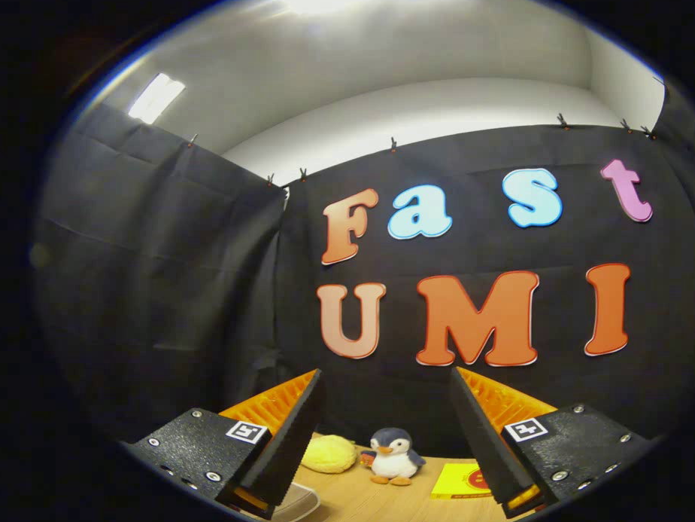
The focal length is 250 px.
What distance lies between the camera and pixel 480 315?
60.6 centimetres

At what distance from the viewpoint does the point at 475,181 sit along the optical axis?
0.73 metres

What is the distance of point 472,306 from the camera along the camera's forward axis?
0.63m

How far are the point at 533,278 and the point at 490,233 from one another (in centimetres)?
20.8

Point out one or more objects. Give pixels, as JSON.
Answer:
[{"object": "table", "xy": [381, 509]}]

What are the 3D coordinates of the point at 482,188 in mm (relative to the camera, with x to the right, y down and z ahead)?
(439, -286, 704)

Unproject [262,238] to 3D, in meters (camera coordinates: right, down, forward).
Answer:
(-0.450, -0.136, 1.236)

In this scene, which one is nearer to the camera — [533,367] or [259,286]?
[533,367]

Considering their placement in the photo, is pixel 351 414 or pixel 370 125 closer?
pixel 351 414

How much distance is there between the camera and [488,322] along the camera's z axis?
58.5cm

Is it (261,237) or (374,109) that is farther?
(374,109)

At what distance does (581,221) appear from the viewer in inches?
18.22

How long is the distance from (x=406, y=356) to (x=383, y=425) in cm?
33.5

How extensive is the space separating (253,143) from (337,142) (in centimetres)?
169.8

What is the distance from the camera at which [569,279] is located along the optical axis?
46.2 cm

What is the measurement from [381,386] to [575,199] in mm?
958

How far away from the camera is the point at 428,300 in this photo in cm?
72.2

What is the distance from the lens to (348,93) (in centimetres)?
190.5
